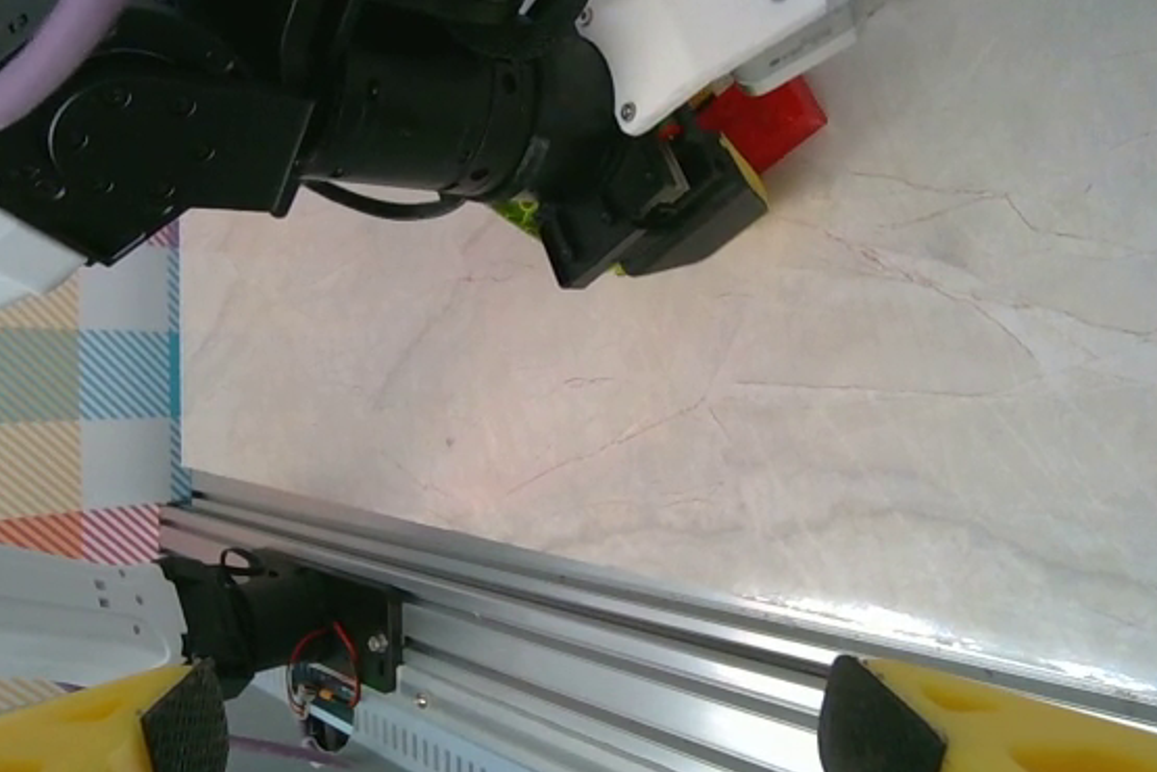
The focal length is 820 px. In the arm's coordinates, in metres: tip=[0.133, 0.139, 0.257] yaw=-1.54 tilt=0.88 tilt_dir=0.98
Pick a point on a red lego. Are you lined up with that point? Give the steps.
Red lego: pixel (772, 111)
Going straight down, the gripper lands at: (1050, 499)
Error right in the image ≈ -0.087 m
Error up in the image ≈ 0.146 m
Image right, in the arm's axes = (cos(yaw), sin(yaw)) = (cos(-1.54), sin(-1.54)) = (0.031, -1.000)
Image up, in the arm's axes = (-sin(yaw), cos(yaw)) = (1.000, 0.031)
Move = error right × image right + error up × image up = -0.087 × (0.031, -1.000) + 0.146 × (1.000, 0.031) = (0.143, 0.092) m
Goal = tip + move = (0.133, 0.139) + (0.143, 0.092) = (0.276, 0.231) m
Length of the move = √(0.143² + 0.092²) = 0.170 m
Lined up (within 0.02 m)? 0.170 ≥ 0.02, so no
